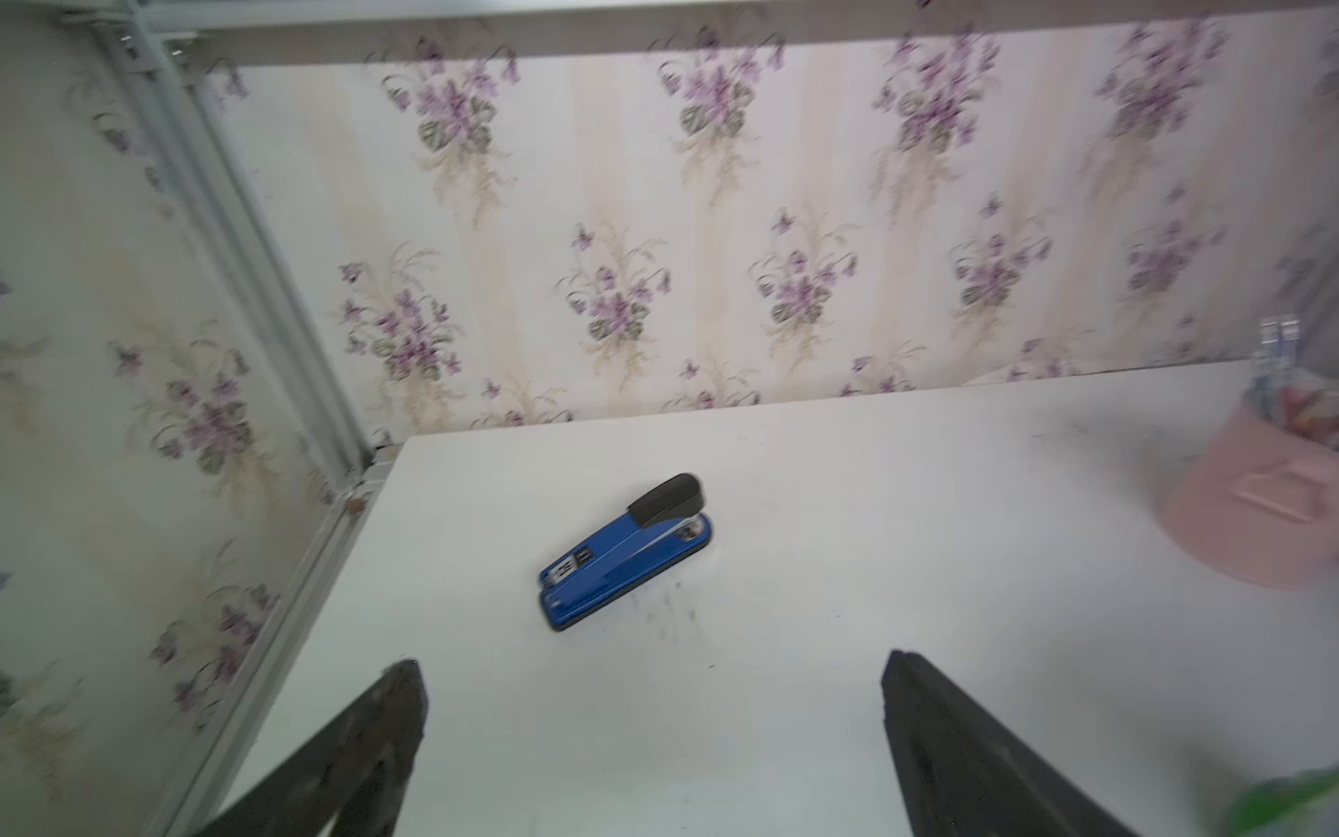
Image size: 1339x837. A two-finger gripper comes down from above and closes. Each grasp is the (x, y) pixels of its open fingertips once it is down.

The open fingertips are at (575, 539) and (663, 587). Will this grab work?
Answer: Yes

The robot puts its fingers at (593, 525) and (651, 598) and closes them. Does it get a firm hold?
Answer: Yes

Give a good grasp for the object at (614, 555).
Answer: [[605, 517], [662, 594]]

